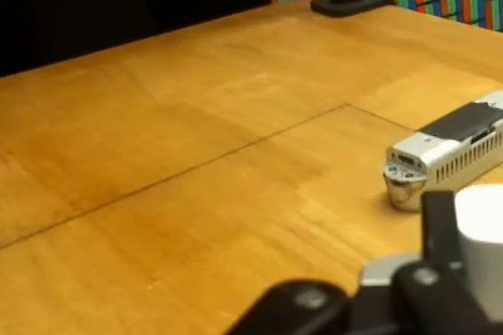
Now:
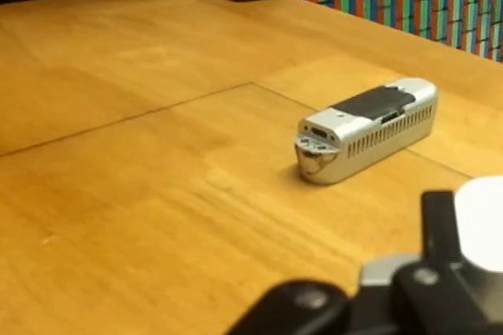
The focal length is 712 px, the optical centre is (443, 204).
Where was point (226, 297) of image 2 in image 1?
out of view
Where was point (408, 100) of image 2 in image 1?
[498, 116]
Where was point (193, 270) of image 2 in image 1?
hidden
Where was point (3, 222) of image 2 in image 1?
[113, 270]
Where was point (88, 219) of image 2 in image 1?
[189, 263]
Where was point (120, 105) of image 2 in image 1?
[224, 138]
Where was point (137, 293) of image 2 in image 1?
out of view
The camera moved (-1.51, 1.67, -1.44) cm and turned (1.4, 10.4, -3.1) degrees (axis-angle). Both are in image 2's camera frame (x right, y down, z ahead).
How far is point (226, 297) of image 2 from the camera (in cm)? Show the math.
Match in image 1: out of view, so can't triangulate
Depth by eye ≈ 23.6 cm
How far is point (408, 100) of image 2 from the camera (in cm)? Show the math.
Match in image 1: (498, 116)
Lens distortion: small
Corrected for the turn = (498, 116) rotated by (-1.4, -10.4, 3.1) degrees = (373, 133)
Shift in x = 373 − 408 = -35 px
Pixels from centre = 373 − 443 = -70 px
Depth = (focal length × move right − pixels from centre × move ahead) / shift = (712 × (-1.51) − (-70) × (-1.44)) / (-35) = (-1075.12 − 100.8) / (-35) = -1175.92 / (-35) = 33.6 cm
